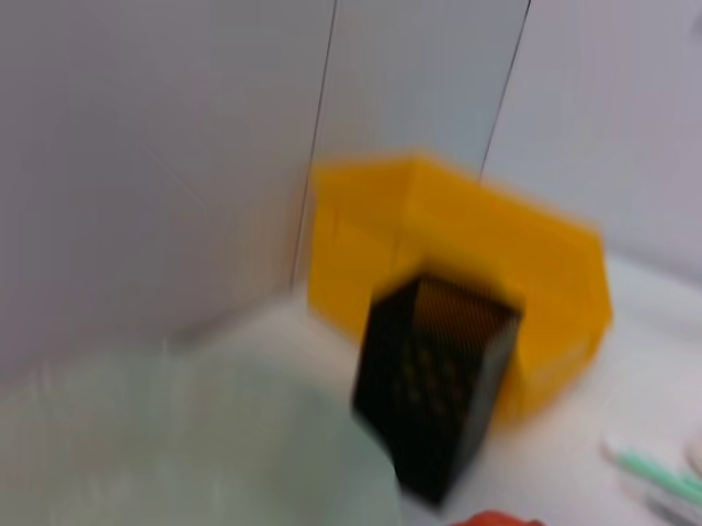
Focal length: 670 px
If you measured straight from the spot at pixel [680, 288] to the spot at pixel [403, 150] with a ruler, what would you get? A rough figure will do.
14 inches
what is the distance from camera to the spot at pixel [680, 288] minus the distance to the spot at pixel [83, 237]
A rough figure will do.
14 inches
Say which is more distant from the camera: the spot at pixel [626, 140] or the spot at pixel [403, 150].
the spot at pixel [626, 140]
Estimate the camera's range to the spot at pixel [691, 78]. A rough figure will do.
29 inches
